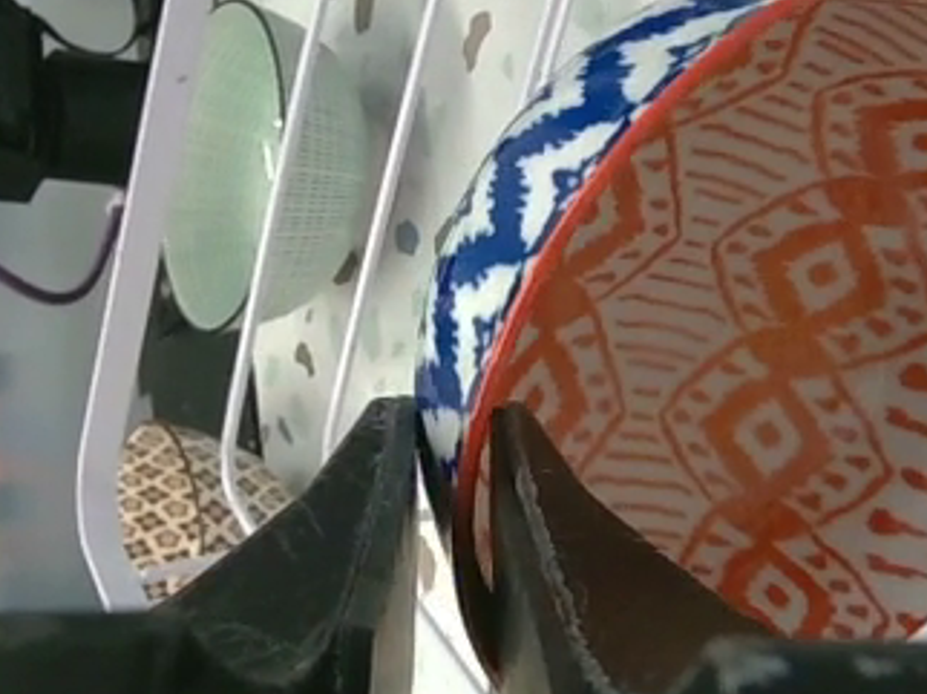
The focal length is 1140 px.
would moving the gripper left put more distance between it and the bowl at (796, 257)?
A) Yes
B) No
A)
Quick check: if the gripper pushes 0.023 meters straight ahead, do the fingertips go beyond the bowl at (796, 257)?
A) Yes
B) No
B)
